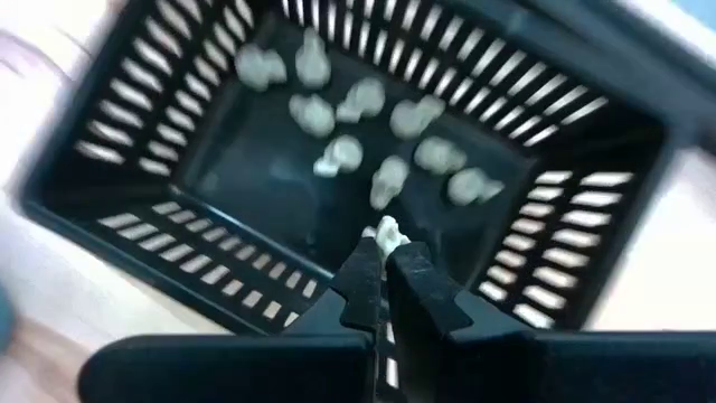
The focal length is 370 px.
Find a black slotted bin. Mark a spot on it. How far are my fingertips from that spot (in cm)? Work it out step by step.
Where the fingertips would meet: at (391, 260), depth ≈ 10.9 cm
Black slotted bin: at (172, 183), depth ≈ 14.7 cm
Ahead = object depth - fingertip depth = 14.7 - 10.9 = 3.8 cm
Right of the fingertips ≈ -8.5 cm
Down from the fingertips ≈ -2.5 cm
Distance = √(ahead² + right² + down²) = √(3.8² + (-8.5)² + (-2.5)²) = 9.6 cm
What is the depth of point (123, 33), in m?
0.10
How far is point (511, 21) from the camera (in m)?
0.10
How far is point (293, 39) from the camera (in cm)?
14.7
